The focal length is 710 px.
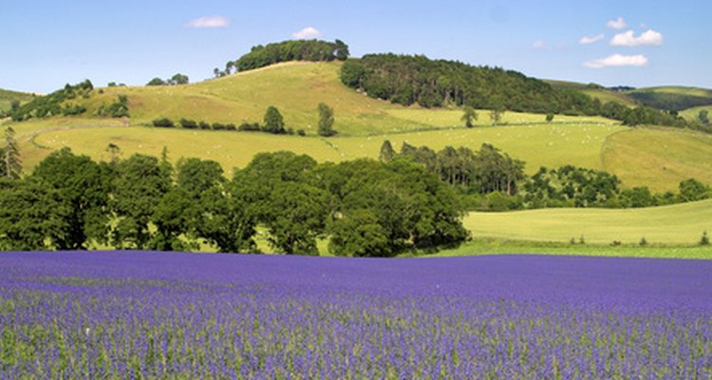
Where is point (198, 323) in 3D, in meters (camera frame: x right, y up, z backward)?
(-2.96, -2.51, -13.35)

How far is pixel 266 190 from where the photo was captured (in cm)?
5903

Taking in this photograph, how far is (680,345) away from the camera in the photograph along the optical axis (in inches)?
506

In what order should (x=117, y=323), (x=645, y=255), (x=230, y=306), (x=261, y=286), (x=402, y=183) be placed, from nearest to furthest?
1. (x=117, y=323)
2. (x=230, y=306)
3. (x=261, y=286)
4. (x=645, y=255)
5. (x=402, y=183)

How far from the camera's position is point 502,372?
32.5ft

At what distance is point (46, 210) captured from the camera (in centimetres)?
5075

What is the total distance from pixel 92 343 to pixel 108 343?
43cm

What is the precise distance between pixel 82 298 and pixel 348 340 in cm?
715

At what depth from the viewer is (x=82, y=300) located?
1552 cm

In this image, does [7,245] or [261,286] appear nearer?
[261,286]

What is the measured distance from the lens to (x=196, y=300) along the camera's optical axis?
54.0 ft

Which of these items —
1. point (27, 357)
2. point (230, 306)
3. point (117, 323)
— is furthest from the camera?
point (230, 306)

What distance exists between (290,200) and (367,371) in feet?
155

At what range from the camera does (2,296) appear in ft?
52.5

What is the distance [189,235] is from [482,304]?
4010cm

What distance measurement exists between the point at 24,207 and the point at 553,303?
4277 centimetres

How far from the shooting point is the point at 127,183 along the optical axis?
5675cm

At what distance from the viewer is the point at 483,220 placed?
76938 millimetres

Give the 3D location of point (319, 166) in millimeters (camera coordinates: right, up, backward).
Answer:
(-3897, 2480, -75625)

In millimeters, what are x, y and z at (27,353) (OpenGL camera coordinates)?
(-4978, -2478, -10734)

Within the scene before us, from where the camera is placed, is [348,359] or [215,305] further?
[215,305]

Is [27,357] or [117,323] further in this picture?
[117,323]

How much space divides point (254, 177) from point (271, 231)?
2083 centimetres
